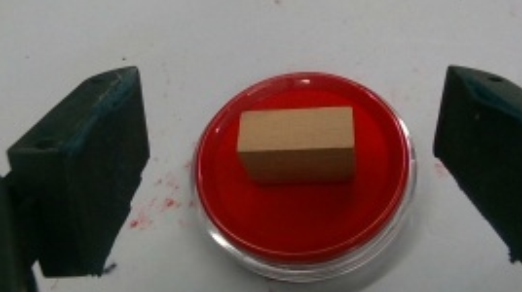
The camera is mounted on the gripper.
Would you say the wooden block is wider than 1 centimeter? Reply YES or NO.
YES
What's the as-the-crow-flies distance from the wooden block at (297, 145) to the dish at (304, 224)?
approx. 2.8 centimeters
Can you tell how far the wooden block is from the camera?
approx. 12.7 centimeters
